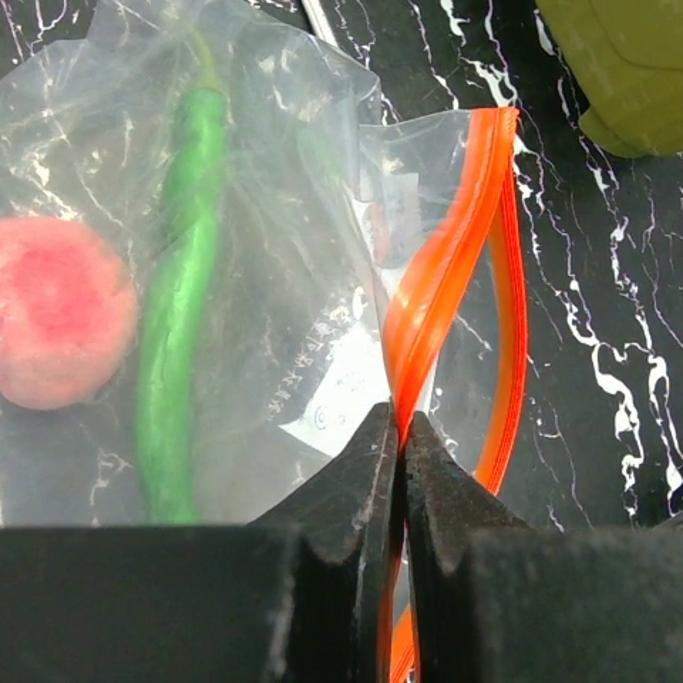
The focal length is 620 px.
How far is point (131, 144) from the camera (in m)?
0.29
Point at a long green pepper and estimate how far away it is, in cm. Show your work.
Position in the image: (174, 306)
Edge pixels: (151, 285), (207, 289)
Size in pixels = √((207 - 151)² + (289 - 285)²) = 56 px
True size ≈ 2.5 cm
Distance from the camera = focal length · true size / size in pixels = 620 · 2.5 / 56 = 27.7 cm
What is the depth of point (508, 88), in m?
0.39
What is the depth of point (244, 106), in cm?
31.3
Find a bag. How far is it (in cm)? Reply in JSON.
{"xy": [124, 298], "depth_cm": 28.0}
